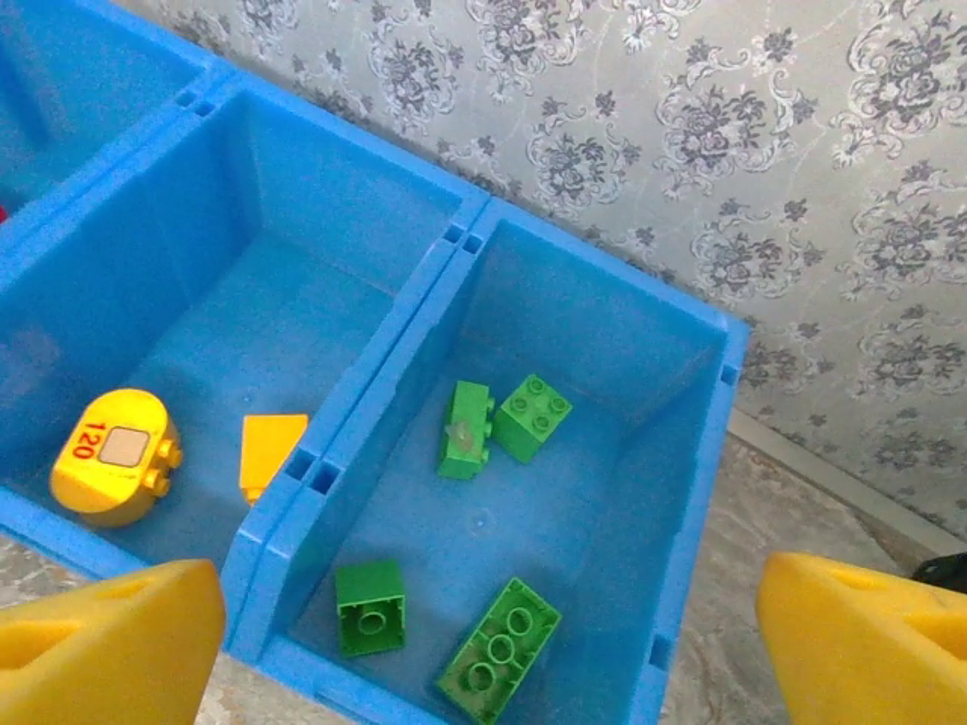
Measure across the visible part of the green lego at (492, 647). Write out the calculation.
True span ≈ 3.1 cm
Opposite edges: (473, 633), (526, 671)
Span in pixels = √((526 − 473)² + (671 − 633)²) = 65 px
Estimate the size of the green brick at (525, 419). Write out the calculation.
True span ≈ 4.6 cm
Opposite edges: (504, 447), (551, 388)
Span in pixels = √((551 − 504)² + (447 − 388)²) = 75 px
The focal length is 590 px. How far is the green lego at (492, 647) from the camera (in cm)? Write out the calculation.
Depth = focal length × true span ÷ span in pixels = 590 × 3.1 ÷ 65 = 28.1 cm
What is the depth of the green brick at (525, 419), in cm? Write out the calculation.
Depth = focal length × true span ÷ span in pixels = 590 × 4.6 ÷ 75 = 36.2 cm
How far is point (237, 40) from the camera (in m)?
0.41
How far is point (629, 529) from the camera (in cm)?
29.8
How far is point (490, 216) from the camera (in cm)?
30.2
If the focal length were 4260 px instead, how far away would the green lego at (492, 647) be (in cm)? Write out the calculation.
Depth = focal length × true span ÷ span in pixels = 4260 × 3.1 ÷ 65 = 203.2 cm
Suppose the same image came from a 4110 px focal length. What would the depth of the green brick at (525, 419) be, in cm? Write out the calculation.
Depth = focal length × true span ÷ span in pixels = 4110 × 4.6 ÷ 75 = 252.1 cm
